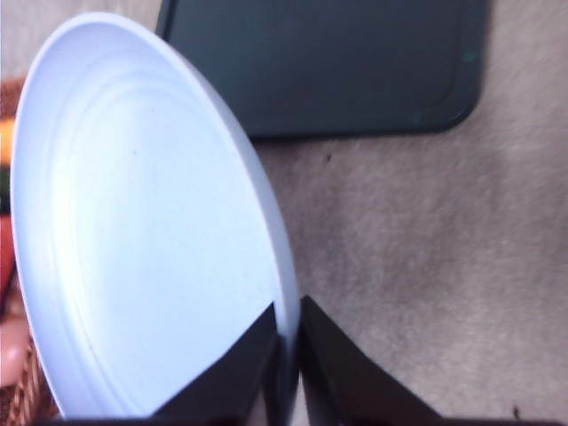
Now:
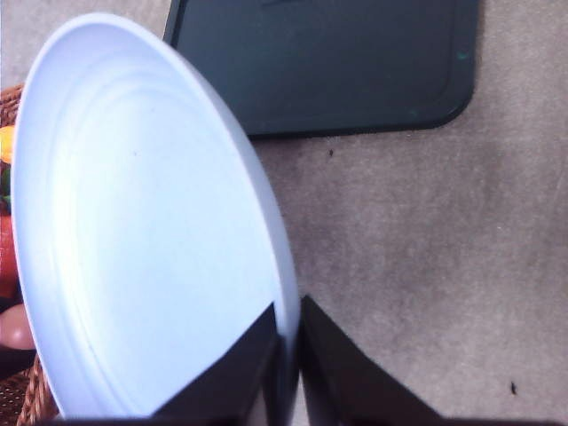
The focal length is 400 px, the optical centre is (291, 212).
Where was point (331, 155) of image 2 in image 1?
[329, 160]
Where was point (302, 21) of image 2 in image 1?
[299, 17]
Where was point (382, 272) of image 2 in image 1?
[381, 286]
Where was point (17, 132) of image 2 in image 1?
moved
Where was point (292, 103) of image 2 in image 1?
[288, 104]
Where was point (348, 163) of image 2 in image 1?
[346, 169]
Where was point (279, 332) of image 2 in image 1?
on the gripper
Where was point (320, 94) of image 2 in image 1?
[318, 95]
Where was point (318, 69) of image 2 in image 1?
[315, 69]
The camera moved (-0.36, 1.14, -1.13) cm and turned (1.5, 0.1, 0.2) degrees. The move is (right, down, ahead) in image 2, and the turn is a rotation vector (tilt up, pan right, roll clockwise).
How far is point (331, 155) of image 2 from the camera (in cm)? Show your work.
In image 1: (329, 160)
Lens distortion: small
Without the rotation = (329, 160) rotated by (-1.5, -0.1, -0.2) degrees = (328, 170)
Shift in y = 170 - 155 = 15 px
Pixels from centre = 170 - 212 = -42 px
Depth = (focal length * move down - pixels from centre * move ahead) / shift = (400 * 1.14 - (-42) * (-1.13)) / 15 = (456 - 47.46) / 15 = 408.54 / 15 = 27.2 cm
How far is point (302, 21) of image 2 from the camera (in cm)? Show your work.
In image 1: (299, 17)
Lens distortion: small
Without the rotation = (299, 17) rotated by (-1.5, -0.1, -0.2) degrees = (298, 30)
Shift in y = 30 - 21 = 9 px, too small to triangulate
Depth ≈ 29.6 cm
